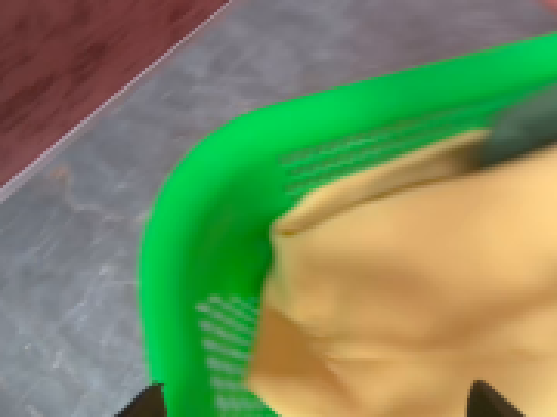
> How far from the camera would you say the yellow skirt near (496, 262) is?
0.159 m
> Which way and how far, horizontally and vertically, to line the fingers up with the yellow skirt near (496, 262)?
0.094 m to the right and 0.000 m up
